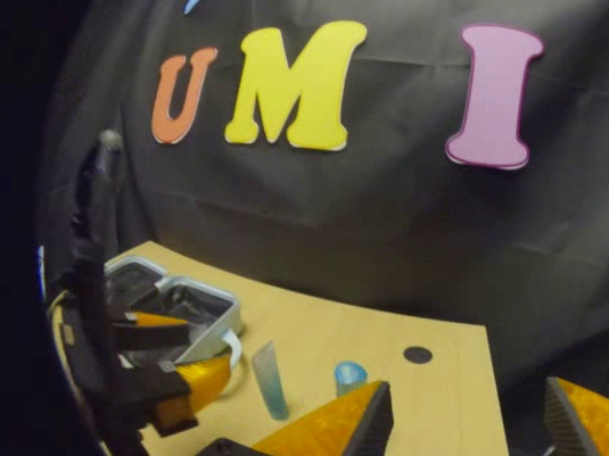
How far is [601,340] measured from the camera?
2.109 ft

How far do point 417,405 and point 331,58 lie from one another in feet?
2.58

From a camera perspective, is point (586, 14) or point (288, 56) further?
point (288, 56)

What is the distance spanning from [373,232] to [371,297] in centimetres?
17.3

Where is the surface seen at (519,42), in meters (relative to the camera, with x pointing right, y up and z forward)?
(0.379, 0.439, 0.576)

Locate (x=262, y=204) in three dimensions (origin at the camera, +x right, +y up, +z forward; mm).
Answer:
(-104, 65, 898)

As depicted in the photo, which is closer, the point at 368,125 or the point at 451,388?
the point at 451,388

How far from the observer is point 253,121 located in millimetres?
871

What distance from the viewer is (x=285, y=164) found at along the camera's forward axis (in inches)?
33.67

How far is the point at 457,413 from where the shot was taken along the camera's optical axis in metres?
0.47

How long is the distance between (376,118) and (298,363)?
0.56m

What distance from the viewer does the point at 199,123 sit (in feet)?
3.14

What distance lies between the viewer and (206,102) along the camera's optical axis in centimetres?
93.6

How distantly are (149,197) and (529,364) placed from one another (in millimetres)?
1197

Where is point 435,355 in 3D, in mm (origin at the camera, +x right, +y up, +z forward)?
(234, -274, 637)

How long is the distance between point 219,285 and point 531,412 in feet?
2.96

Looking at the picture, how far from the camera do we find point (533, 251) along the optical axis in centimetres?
66.5

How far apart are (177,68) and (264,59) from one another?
32.4 centimetres

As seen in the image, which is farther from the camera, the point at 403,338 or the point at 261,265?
the point at 261,265

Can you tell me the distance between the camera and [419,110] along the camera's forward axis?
2.251 feet

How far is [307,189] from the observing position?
840 mm
